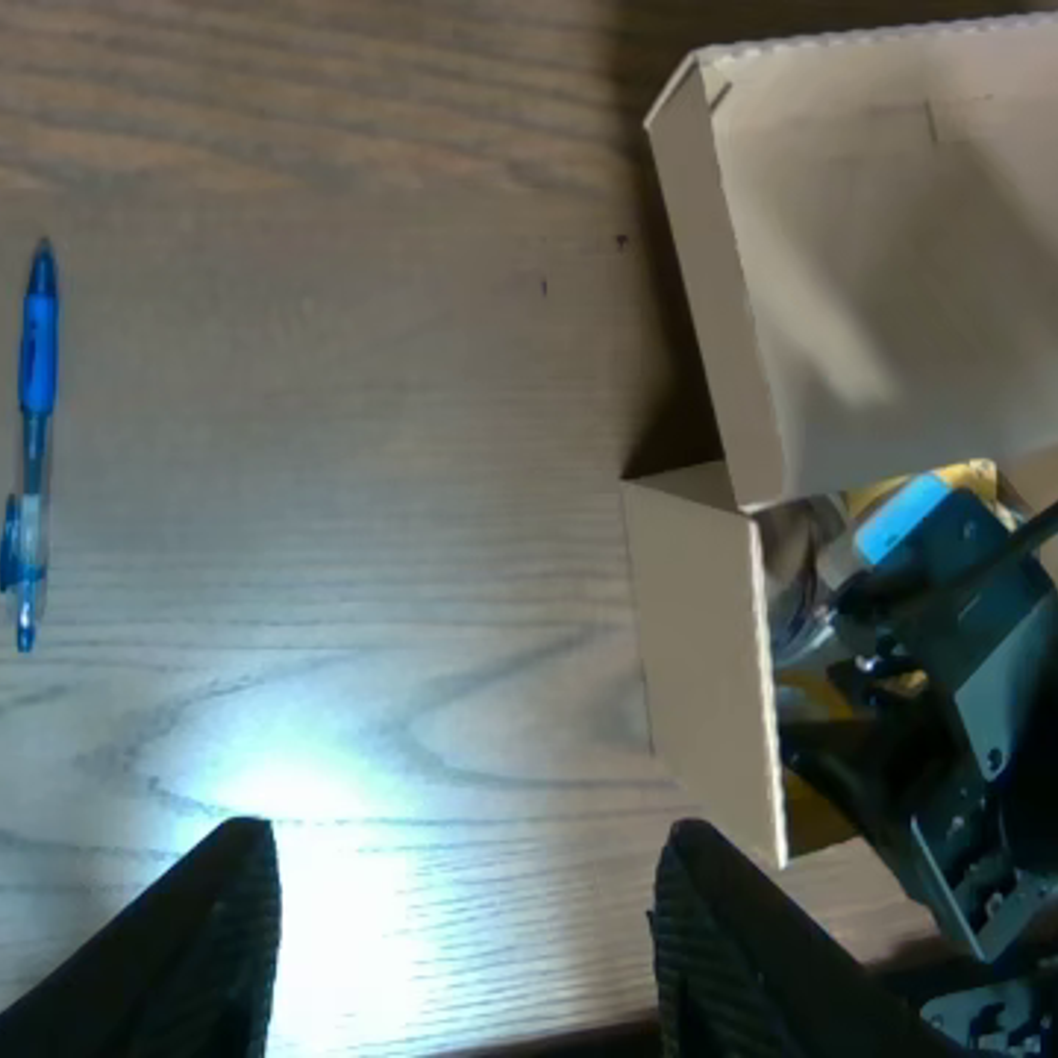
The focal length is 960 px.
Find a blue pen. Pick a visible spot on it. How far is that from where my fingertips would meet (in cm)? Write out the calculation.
Where the fingertips would meet: at (448, 868), depth ≈ 9.5 cm
Blue pen: at (24, 524), depth ≈ 34.4 cm
Ahead = object depth − fingertip depth = 34.4 − 9.5 = 24.9 cm
Right of the fingertips ≈ -15.6 cm
Down from the fingertips ≈ -3.6 cm
Distance = √(ahead² + right² + down²) = √(24.9² + (-15.6)² + (-3.6)²) = 29.6 cm
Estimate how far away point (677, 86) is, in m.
0.304
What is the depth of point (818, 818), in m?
0.336
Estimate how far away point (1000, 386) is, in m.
0.342
